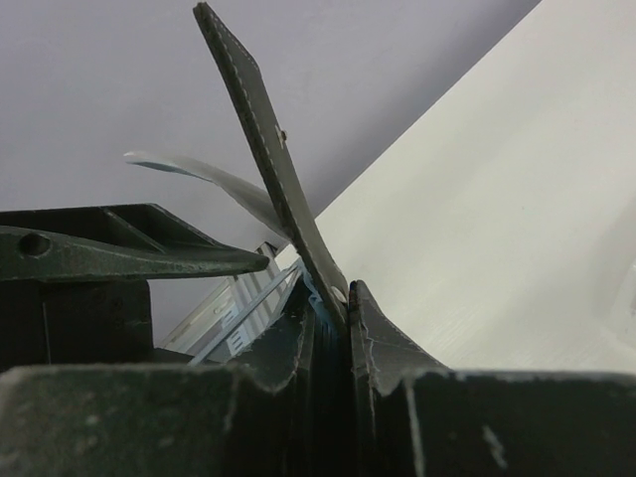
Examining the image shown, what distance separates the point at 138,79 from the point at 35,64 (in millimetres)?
97

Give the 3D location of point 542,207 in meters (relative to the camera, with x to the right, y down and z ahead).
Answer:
(0.246, -0.034, 0.457)

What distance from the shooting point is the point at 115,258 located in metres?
0.16

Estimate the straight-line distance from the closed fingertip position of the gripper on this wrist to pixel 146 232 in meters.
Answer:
0.10

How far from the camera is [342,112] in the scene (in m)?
0.63

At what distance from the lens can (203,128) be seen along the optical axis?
0.56m

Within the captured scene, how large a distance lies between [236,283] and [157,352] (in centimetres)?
48.6

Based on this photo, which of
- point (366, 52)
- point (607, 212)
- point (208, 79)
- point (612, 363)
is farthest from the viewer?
point (366, 52)

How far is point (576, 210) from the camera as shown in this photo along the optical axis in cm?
43.3

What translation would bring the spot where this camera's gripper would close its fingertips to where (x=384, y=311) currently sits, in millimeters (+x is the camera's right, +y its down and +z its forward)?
(75, 71, 369)

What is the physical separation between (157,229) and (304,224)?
115 mm

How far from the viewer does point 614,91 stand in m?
0.47

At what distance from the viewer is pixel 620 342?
1.178 feet

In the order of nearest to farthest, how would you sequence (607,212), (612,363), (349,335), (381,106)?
(349,335) < (612,363) < (607,212) < (381,106)

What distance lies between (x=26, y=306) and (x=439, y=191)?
0.47 meters

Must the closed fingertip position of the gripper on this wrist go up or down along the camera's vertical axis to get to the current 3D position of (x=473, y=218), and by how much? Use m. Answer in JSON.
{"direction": "up", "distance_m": 0.042}

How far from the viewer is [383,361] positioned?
3.13 inches

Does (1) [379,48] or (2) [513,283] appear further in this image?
(1) [379,48]

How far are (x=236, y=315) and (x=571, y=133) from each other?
51.9cm

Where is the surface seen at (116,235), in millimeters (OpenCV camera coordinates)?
(-85, -1, 187)

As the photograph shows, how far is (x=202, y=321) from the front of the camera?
0.71 m

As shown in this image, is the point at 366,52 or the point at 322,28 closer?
the point at 322,28

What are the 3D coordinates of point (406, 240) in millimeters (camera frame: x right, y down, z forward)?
(114, 3, 544)

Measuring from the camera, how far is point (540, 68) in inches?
21.27

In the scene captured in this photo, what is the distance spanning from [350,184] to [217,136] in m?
0.21

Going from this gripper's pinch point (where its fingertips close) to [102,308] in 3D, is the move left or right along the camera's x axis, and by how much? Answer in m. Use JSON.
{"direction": "left", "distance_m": 0.103}

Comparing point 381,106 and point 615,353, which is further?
point 381,106
